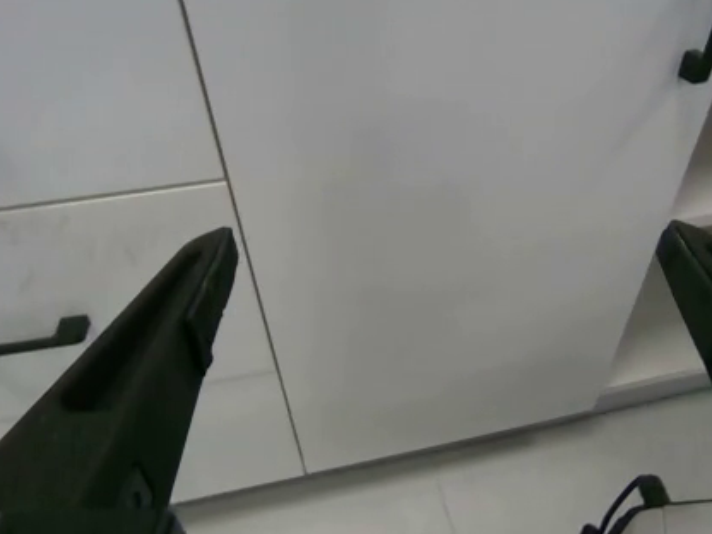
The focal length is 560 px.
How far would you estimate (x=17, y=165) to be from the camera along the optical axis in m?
0.39

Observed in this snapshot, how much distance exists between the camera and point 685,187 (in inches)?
22.86

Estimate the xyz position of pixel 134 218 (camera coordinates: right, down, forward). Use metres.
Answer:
(-0.158, -0.035, 0.424)

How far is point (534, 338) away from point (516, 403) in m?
0.12

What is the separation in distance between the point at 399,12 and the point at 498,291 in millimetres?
281

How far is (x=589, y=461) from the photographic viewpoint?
2.584ft

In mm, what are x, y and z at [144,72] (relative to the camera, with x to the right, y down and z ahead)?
(-127, -118, 361)

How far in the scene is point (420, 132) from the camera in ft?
1.36

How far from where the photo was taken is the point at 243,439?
615 millimetres

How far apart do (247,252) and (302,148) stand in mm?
101

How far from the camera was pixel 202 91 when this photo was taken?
0.37 meters

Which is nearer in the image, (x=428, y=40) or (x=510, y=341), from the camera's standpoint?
(x=428, y=40)

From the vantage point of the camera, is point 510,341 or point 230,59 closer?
point 230,59

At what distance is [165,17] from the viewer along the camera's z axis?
1.126 feet

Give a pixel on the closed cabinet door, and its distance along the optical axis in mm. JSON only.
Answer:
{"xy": [432, 185], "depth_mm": 445}

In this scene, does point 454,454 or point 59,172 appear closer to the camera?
point 59,172

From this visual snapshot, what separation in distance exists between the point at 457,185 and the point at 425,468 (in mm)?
499

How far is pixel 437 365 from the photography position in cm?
59.3
